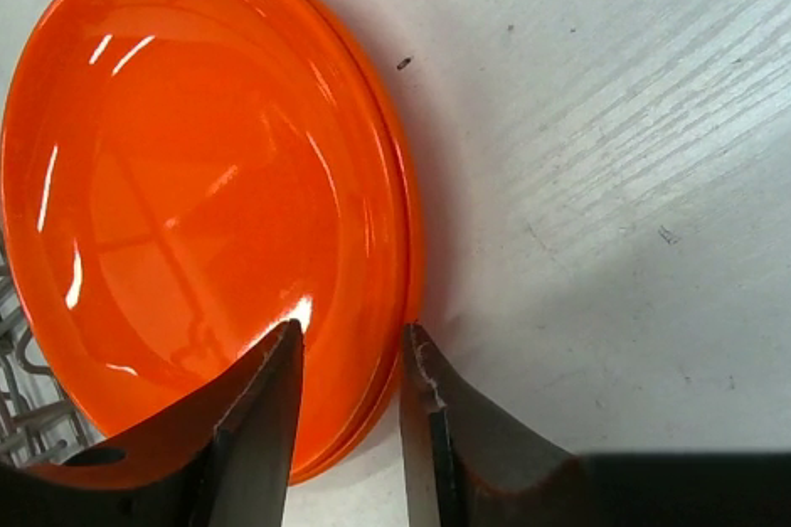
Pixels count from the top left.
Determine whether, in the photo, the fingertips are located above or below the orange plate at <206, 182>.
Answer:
Below.
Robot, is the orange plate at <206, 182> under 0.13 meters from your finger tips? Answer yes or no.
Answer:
Yes.
